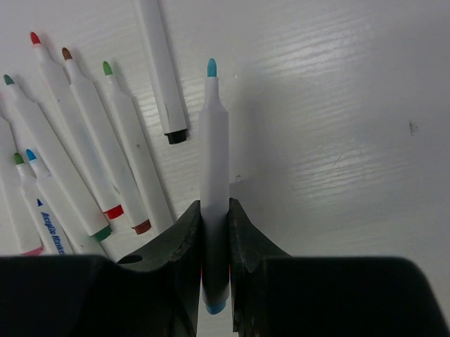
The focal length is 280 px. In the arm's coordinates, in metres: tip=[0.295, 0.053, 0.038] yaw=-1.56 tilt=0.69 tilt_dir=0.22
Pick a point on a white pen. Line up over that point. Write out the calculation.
White pen: at (213, 117)
Where the gripper would land: (221, 199)
Offset right in the picture ≈ 0.007 m (measured in the arm's xy plane; from this camera angle, the point appears left of the landing spot)
Offset up in the picture ≈ 0.047 m
Picture right, in the arm's axes = (cos(yaw), sin(yaw)) = (cos(-1.56), sin(-1.56)) = (0.011, -1.000)
Picture up, in the arm's axes = (-sin(yaw), cos(yaw)) = (1.000, 0.011)
Move = offset right * picture right + offset up * picture up = 0.007 * (0.011, -1.000) + 0.047 * (1.000, 0.011) = (0.047, -0.006) m
New position = tip + move = (0.295, 0.053) + (0.047, -0.006) = (0.342, 0.047) m
Length of the move = sqrt(0.047^2 + (-0.006)^2) = 0.047 m
Lined up to begin with (within 0.02 m)? 0.047 >= 0.02, so no
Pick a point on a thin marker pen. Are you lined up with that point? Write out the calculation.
Thin marker pen: at (83, 89)
Where the gripper would land: (221, 199)
Offset right in the picture ≈ -0.074 m
Offset up in the picture ≈ 0.063 m
Picture right, in the arm's axes = (cos(yaw), sin(yaw)) = (cos(-1.56), sin(-1.56)) = (0.011, -1.000)
Picture up, in the arm's axes = (-sin(yaw), cos(yaw)) = (1.000, 0.011)
Move = offset right * picture right + offset up * picture up = -0.074 * (0.011, -1.000) + 0.063 * (1.000, 0.011) = (0.062, 0.075) m
New position = tip + move = (0.295, 0.053) + (0.062, 0.075) = (0.357, 0.128) m
Length of the move = sqrt(0.062^2 + 0.075^2) = 0.097 m
Lined up (within 0.02 m)? 0.097 >= 0.02, so no
